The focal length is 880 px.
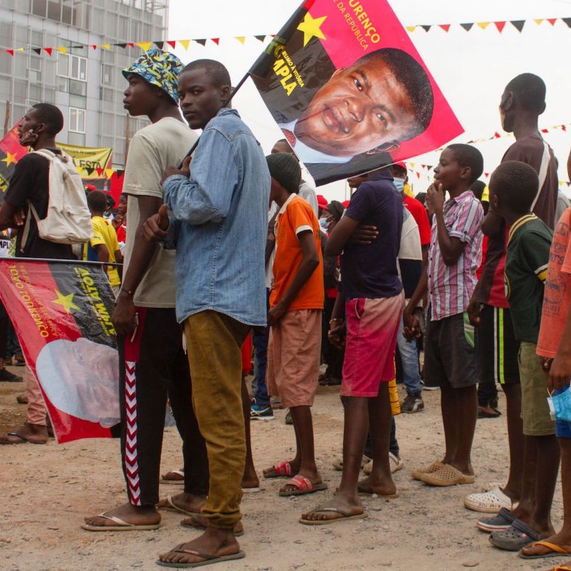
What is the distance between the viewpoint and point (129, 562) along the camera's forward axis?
3755 mm

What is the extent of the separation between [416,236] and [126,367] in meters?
3.13

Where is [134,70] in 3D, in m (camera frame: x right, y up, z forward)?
(-0.75, 1.07, 4.34)

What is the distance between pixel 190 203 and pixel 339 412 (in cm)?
451

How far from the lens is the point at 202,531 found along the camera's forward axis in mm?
4235

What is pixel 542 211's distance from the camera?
182 inches

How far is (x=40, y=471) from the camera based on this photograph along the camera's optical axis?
5363 mm

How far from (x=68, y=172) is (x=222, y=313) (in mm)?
2807

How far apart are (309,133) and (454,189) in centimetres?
127

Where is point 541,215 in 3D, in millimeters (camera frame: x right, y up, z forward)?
(1345, 369, 4626)

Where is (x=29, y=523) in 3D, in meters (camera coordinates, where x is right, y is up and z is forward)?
(-1.24, -1.15, 4.30)

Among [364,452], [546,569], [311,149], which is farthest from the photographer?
[364,452]

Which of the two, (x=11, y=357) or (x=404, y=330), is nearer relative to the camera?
(x=404, y=330)

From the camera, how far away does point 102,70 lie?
143 ft

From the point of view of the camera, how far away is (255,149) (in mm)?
3863

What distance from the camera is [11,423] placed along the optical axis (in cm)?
686

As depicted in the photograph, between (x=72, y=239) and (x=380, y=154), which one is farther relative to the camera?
(x=72, y=239)

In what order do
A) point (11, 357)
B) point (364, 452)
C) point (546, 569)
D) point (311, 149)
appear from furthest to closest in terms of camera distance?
point (11, 357)
point (364, 452)
point (311, 149)
point (546, 569)

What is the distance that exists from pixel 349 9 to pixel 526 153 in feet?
3.84

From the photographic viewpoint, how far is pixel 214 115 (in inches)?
159

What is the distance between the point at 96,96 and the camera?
4313cm

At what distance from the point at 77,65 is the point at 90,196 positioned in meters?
35.7

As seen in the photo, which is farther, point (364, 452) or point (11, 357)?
point (11, 357)
